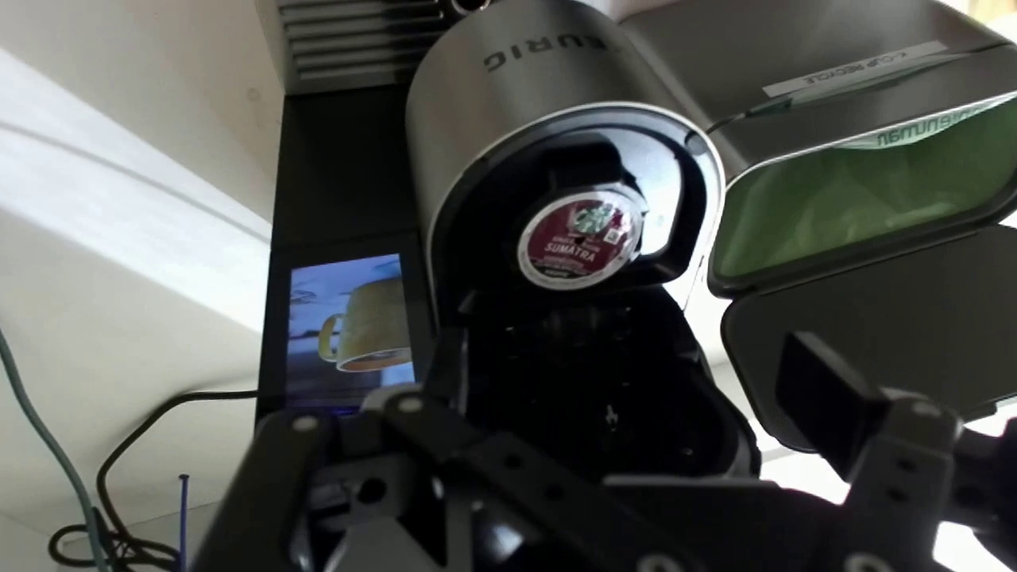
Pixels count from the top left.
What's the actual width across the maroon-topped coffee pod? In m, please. From the image, the width of the maroon-topped coffee pod is estimated at 0.05 metres.
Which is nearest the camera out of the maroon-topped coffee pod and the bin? Of the two, the maroon-topped coffee pod and the bin, the one nearest the camera is the maroon-topped coffee pod.
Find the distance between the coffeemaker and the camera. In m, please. From where the picture was taken, the coffeemaker is about 0.20 metres away.
